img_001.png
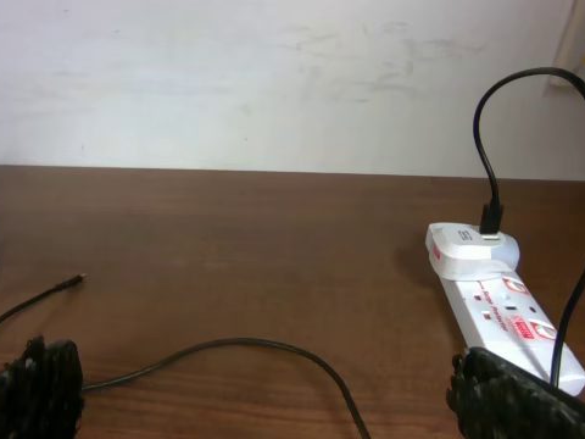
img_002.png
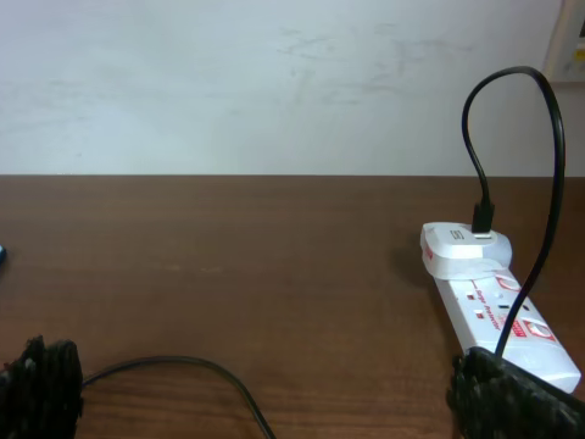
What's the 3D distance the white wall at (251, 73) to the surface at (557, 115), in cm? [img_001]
approx 44.4 cm

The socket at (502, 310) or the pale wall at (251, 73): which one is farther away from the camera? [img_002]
I think the pale wall.

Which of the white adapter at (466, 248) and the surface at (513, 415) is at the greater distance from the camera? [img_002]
the white adapter at (466, 248)

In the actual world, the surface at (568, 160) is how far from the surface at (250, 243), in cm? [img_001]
50.7 cm

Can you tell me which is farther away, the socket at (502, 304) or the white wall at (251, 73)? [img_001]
Probably the white wall.

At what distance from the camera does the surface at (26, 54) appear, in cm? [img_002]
Around 55.0 cm.

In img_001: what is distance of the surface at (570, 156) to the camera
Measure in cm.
That's 61.2 cm.

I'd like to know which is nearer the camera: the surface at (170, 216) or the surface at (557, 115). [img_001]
The surface at (170, 216) is in front.

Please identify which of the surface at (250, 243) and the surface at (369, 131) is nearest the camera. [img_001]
That would be the surface at (250, 243).

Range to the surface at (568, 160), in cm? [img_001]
61.4 cm.

